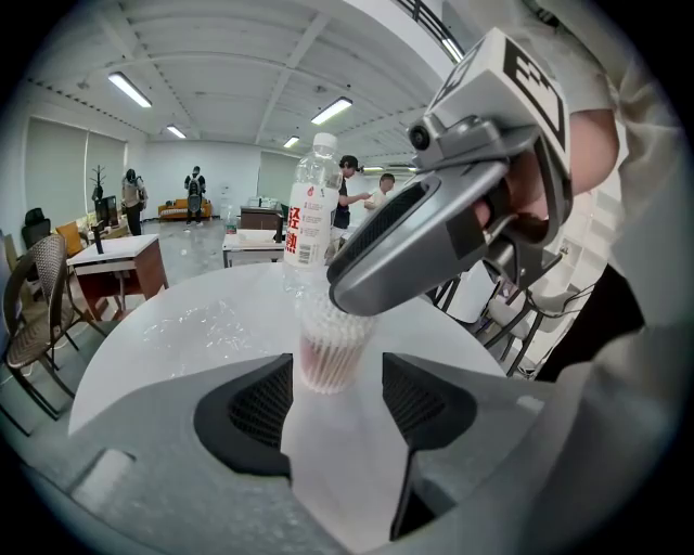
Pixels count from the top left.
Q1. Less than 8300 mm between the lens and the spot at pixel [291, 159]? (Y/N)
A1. Y

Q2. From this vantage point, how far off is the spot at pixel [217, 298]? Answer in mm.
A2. 201 mm

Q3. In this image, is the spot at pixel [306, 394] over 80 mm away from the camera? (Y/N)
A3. Y

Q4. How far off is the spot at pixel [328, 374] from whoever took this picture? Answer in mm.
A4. 117 mm

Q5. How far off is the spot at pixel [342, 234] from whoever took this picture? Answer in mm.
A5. 1819 mm

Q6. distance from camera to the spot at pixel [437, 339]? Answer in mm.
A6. 221 mm

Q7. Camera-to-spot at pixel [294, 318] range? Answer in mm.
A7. 212 mm

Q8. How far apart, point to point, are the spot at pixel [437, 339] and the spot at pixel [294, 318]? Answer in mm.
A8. 213 mm

